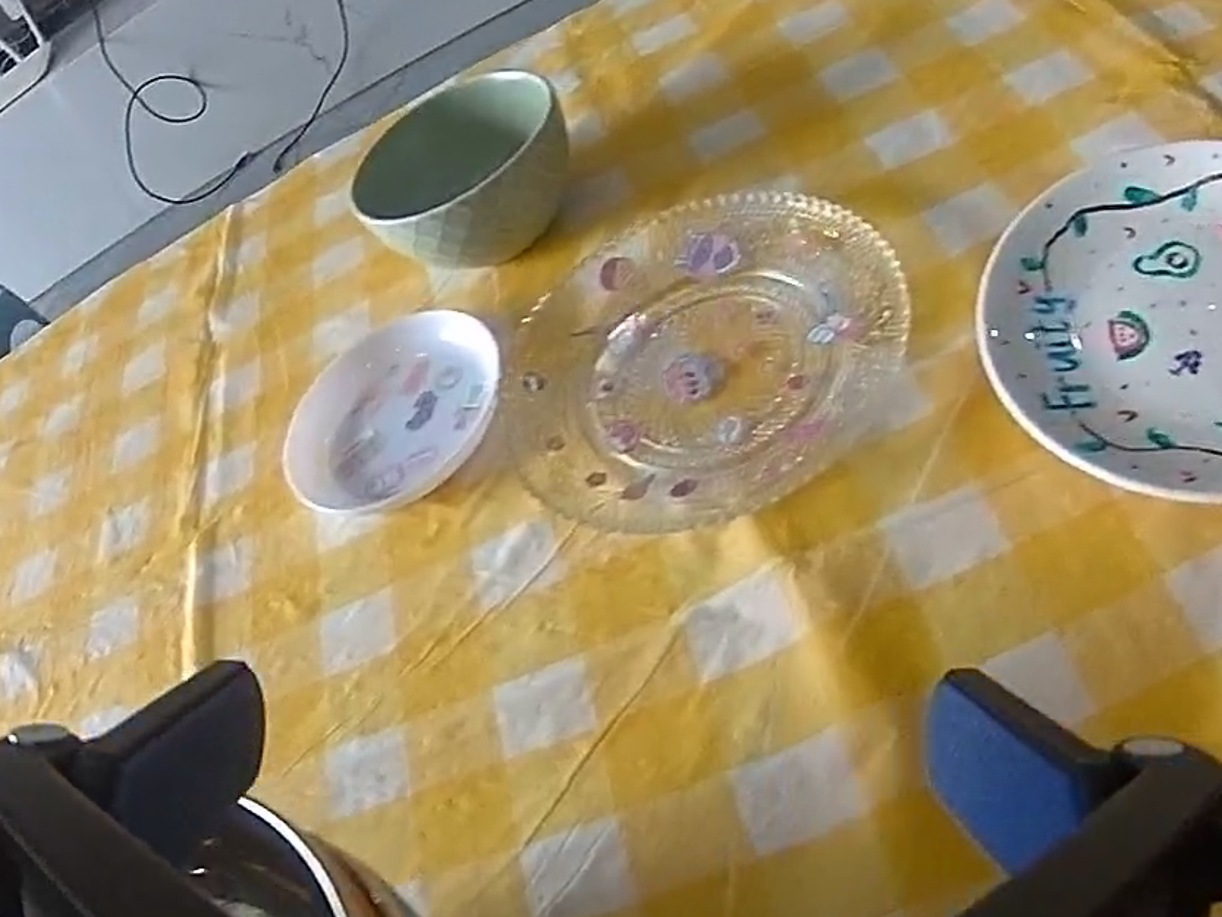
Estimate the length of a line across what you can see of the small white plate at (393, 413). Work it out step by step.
Physical span: about 9.9 cm
Opposite edges: (300, 496), (494, 331)
Apparent span = sqrt((494 - 300)^2 + (496 - 331)^2) = 255 px
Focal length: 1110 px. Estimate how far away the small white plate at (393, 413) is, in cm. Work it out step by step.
Depth = focal length * physical span / apparent span = 1110 * 9.9 / 255 = 43.1 cm
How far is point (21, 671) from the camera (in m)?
0.444
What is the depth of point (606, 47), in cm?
55.7
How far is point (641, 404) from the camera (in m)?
0.381
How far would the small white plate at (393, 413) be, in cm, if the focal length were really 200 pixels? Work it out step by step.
Depth = focal length * physical span / apparent span = 200 * 9.9 / 255 = 7.8 cm
